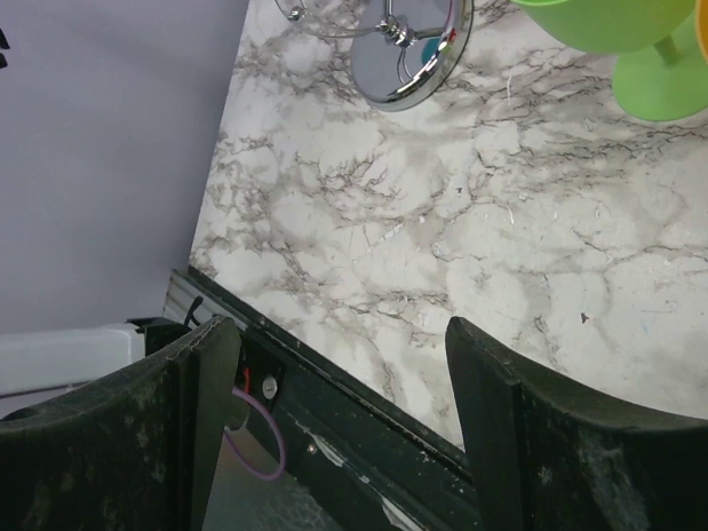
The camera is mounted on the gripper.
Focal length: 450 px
Looking through the camera, the spot at (494, 512) is about 9.7 cm away.
The spot at (263, 188) appears at a camera distance of 64.3 cm.
The spot at (494, 512) and the spot at (263, 188) are 59.2 cm apart.
The distance of the spot at (335, 205) from the spot at (364, 358) is about 18.0 cm.
The real-world distance between the spot at (400, 460) and the spot at (535, 26) is approximately 39.8 cm.
Between the spot at (535, 26) and the spot at (364, 358), the one more in the foreground is the spot at (535, 26).
Measured from the camera, the spot at (216, 492) is 63.9 cm away.
